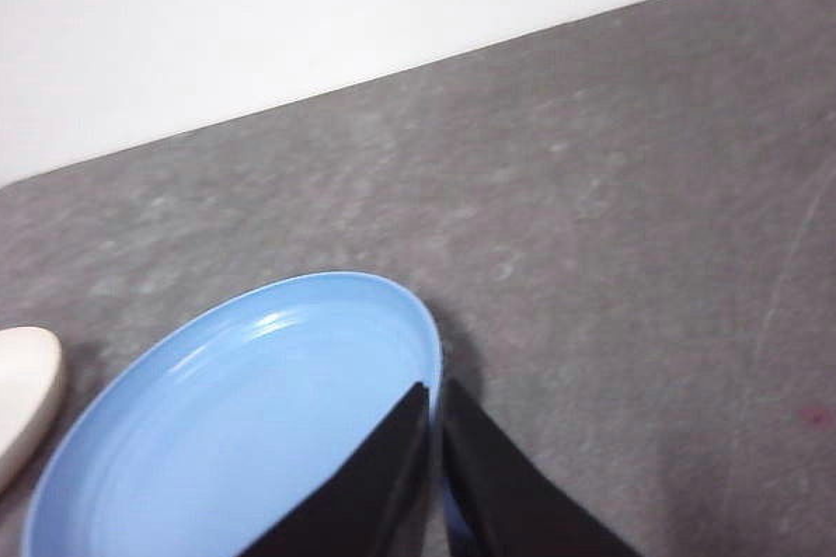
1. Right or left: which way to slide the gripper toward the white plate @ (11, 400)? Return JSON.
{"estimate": "left"}
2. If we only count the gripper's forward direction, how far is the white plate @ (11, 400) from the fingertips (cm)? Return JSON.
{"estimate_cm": 23.9}
